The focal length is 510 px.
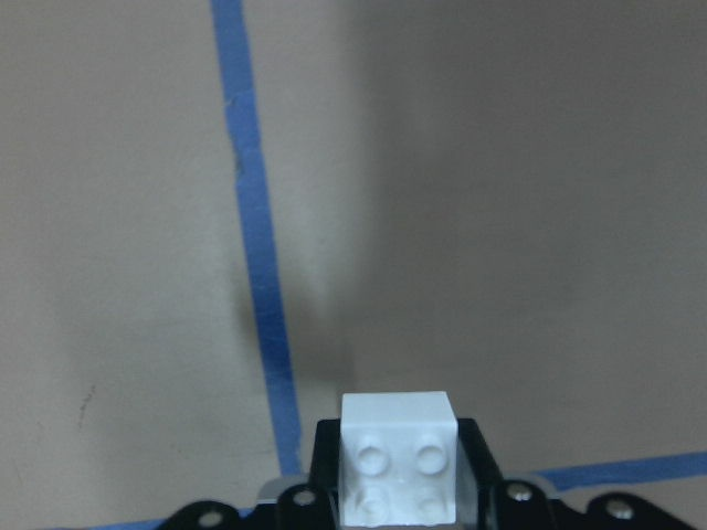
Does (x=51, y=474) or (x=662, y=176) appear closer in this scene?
(x=662, y=176)

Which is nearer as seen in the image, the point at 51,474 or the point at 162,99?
the point at 162,99

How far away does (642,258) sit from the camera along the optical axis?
0.594 ft

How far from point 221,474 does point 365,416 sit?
0.08m

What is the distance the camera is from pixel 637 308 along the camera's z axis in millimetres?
185

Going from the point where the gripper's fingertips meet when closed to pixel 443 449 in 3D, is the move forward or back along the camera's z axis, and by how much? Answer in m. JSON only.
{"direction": "back", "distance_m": 0.018}

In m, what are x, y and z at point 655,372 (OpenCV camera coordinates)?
(0.111, 0.039, 0.189)

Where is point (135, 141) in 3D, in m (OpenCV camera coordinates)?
(-0.075, -0.042, 0.173)

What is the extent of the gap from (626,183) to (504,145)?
4.5 cm

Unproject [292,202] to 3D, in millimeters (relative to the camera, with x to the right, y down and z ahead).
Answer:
(-22, -22, 177)

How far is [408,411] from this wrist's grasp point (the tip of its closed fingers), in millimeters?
19

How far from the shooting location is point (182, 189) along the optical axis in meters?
0.18

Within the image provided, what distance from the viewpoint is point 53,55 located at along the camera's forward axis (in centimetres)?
16.8

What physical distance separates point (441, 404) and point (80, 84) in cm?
15.6

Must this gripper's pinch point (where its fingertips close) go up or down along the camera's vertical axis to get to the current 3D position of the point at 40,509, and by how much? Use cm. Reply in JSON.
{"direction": "down", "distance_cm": 3.8}

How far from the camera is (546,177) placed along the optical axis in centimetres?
17.6

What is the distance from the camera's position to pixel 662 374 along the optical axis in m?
0.19

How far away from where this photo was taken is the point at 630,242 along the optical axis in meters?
0.18

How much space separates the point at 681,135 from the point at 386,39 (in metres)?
0.10

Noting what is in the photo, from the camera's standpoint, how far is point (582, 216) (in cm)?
17.8

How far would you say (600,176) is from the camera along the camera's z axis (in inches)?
6.91

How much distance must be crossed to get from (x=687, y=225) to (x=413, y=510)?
134mm

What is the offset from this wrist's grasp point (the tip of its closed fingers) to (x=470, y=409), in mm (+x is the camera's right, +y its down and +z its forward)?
(30, -4, 32)
